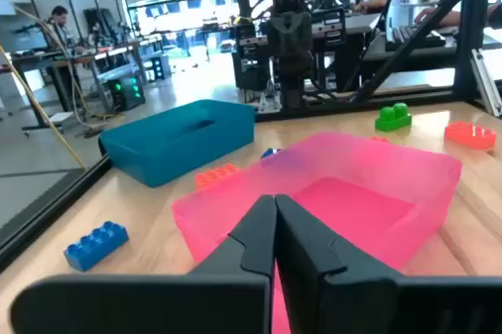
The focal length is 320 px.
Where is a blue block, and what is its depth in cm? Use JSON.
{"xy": [98, 244], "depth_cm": 36.4}
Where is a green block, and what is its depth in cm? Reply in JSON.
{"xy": [394, 119], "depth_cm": 58.5}
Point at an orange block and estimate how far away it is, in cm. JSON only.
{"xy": [477, 137], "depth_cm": 47.6}
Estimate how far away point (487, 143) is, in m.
0.473
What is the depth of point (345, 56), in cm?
99.6
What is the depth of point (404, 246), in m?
0.282
